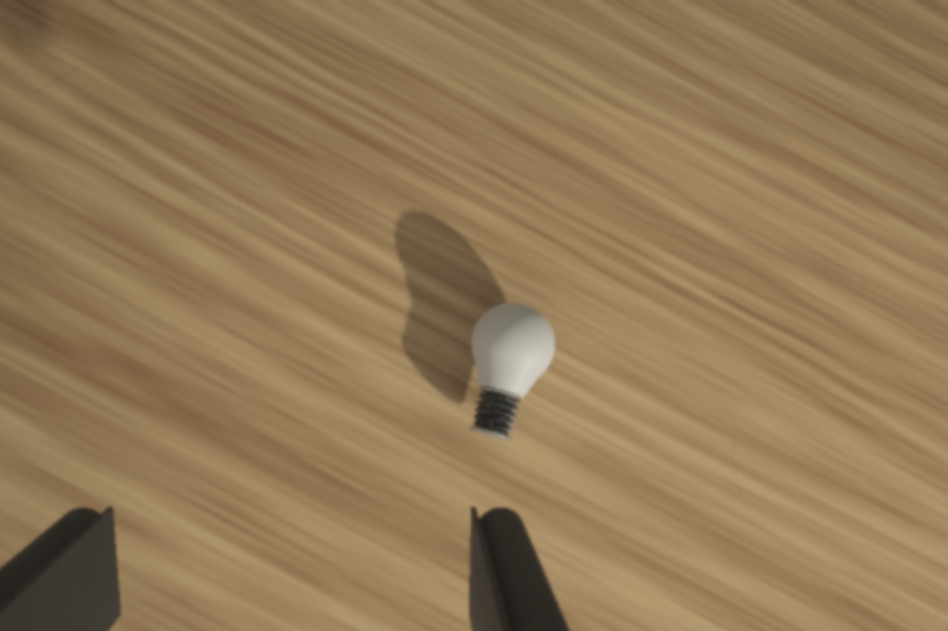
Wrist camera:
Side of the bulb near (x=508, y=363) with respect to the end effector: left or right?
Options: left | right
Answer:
right
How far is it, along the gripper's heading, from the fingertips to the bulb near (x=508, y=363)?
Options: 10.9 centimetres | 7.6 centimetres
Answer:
7.6 centimetres
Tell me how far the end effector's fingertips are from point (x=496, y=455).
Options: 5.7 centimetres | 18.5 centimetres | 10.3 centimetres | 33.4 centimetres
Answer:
10.3 centimetres
